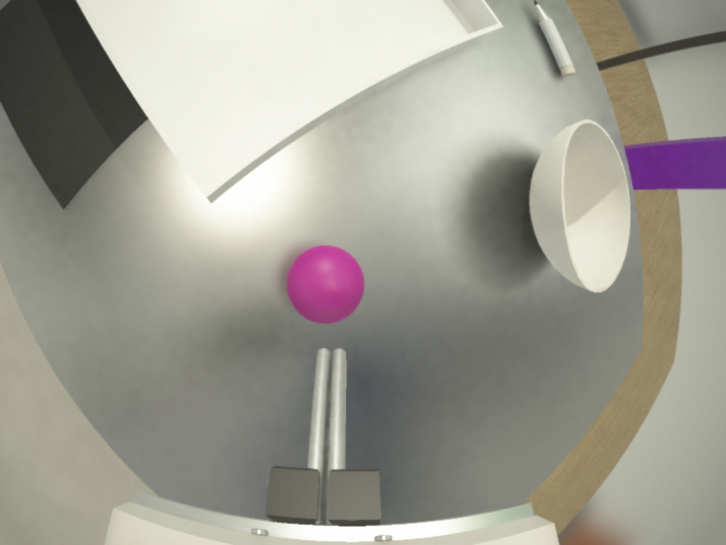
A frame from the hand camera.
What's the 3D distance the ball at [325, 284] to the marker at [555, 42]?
around 38.5 centimeters
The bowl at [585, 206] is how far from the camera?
around 28.5 centimeters
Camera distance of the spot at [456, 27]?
around 21.4 centimeters
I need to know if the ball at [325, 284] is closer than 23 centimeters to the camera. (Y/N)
Y
